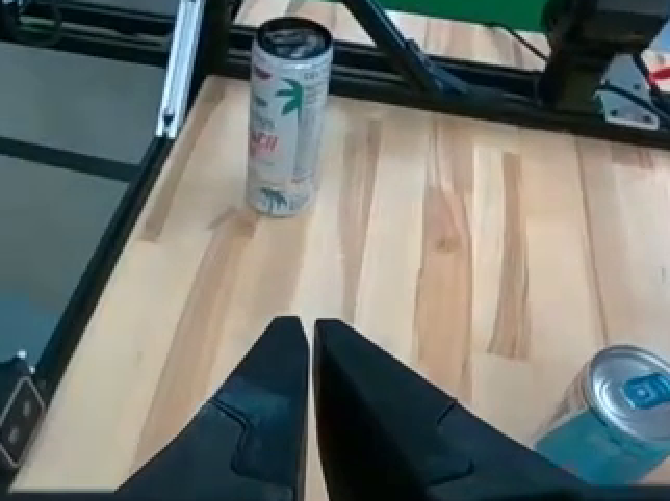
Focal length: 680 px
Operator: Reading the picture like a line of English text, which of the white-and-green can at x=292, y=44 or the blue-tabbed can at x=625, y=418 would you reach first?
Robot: the white-and-green can
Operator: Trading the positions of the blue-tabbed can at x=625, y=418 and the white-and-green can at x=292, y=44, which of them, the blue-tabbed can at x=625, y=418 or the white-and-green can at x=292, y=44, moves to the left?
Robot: the blue-tabbed can
